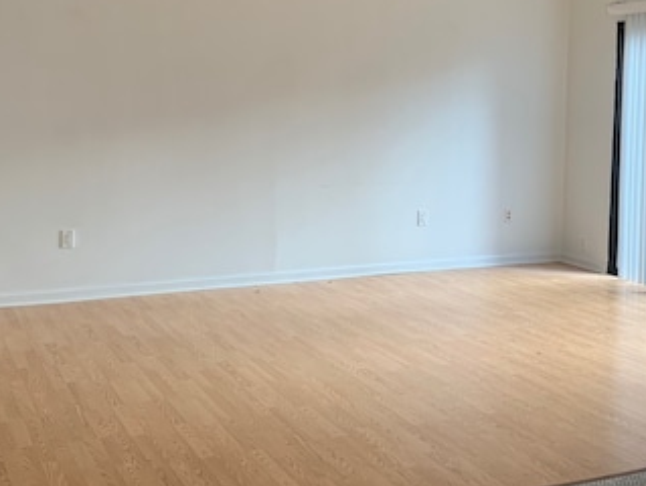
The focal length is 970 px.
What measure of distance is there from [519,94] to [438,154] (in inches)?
35.0

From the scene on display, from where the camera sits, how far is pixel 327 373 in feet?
16.4

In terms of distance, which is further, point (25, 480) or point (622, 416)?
point (622, 416)

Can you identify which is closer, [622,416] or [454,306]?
[622,416]

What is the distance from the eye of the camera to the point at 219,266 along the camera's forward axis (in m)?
7.00

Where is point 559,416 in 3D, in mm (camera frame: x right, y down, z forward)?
(1054, 768, 4298)

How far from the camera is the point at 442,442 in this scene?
4.00 m

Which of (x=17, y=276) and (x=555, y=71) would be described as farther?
(x=555, y=71)

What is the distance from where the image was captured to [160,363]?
5156 millimetres

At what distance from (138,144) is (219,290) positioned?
3.86 ft

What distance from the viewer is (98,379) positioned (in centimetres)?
488

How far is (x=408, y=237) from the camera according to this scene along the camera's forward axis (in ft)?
24.9

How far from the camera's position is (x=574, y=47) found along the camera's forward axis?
7848 millimetres

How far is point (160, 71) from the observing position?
21.7ft

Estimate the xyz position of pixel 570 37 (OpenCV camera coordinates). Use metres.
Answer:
(2.05, -1.70, 7.88)

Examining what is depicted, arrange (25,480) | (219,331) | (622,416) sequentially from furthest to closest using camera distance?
(219,331) > (622,416) > (25,480)

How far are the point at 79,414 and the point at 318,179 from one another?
3.24 meters

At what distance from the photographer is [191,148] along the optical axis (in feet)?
22.2

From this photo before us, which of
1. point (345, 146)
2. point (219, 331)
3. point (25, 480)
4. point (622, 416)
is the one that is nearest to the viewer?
point (25, 480)

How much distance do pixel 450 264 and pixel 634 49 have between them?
219 centimetres

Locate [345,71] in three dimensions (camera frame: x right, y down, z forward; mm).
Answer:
(168, -1276, 7159)

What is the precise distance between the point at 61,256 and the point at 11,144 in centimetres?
80

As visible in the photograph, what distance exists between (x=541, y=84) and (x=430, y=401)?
161 inches
